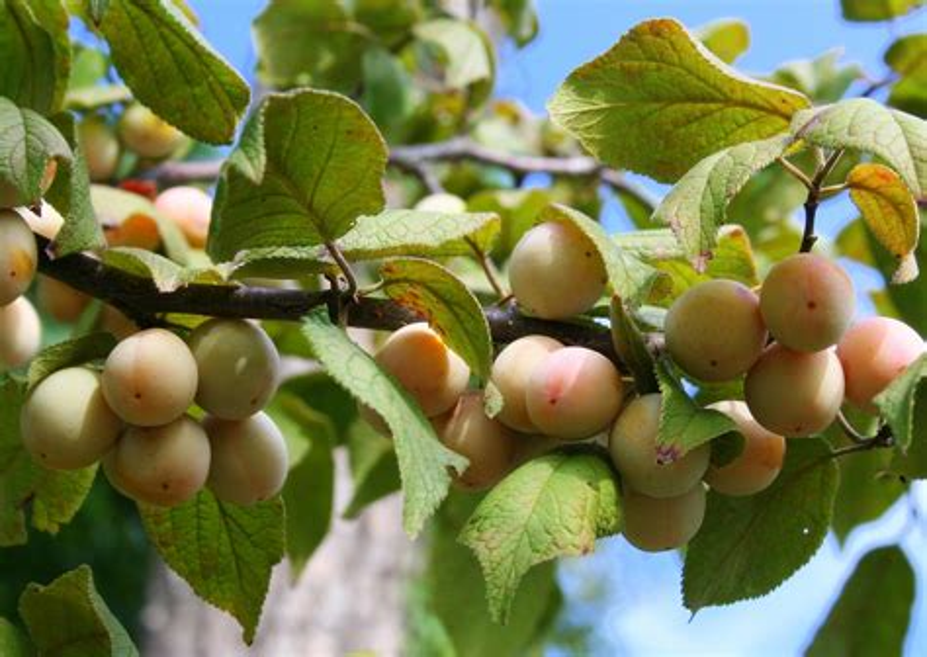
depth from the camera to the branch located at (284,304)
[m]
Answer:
0.560 m
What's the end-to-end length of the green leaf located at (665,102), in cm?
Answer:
6.3 cm
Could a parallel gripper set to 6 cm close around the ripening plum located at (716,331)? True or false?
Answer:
true
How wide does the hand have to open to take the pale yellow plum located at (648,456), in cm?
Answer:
2.3 cm
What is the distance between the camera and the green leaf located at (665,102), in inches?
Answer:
23.0 in
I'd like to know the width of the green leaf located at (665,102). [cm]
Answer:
4.0 cm
